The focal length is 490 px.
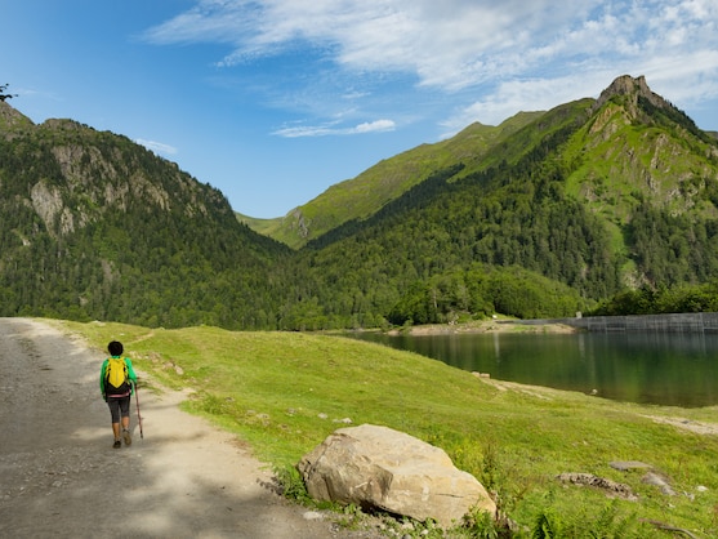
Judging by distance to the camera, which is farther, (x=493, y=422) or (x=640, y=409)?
(x=640, y=409)

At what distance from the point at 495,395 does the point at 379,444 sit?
36488 millimetres

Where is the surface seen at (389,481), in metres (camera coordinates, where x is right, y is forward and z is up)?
(0.71, 11.34, -4.91)

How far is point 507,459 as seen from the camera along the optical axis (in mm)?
23464

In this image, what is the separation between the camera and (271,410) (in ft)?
88.1

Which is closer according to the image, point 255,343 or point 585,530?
point 585,530

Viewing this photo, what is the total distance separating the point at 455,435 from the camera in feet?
89.6

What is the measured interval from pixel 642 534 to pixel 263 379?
2873 cm

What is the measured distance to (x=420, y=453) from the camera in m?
12.2

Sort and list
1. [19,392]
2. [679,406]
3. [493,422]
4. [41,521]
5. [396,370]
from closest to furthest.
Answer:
[41,521], [19,392], [493,422], [396,370], [679,406]

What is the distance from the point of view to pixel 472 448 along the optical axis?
1578cm

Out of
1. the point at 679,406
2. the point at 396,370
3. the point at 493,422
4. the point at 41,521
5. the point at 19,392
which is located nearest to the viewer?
the point at 41,521

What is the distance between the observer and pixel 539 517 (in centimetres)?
1089

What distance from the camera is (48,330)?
160 ft

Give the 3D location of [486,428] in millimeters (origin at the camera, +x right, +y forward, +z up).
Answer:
(7546, 29209, -9465)

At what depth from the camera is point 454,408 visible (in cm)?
3507

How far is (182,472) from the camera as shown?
14080 mm

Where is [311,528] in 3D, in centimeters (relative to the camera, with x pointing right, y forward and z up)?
(-106, 1088, -576)

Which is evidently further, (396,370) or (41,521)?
(396,370)

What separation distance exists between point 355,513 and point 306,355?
113 feet

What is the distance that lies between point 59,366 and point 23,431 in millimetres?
15520

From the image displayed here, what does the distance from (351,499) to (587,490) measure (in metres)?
11.1

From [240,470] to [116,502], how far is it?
367cm
